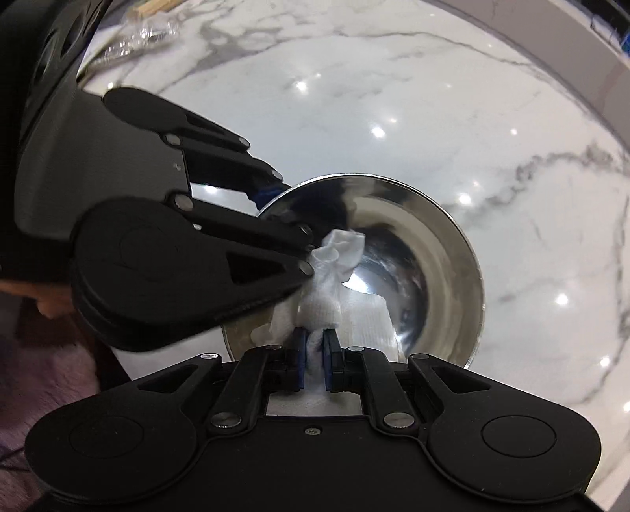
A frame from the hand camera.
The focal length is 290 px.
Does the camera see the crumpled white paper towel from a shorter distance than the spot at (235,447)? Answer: no
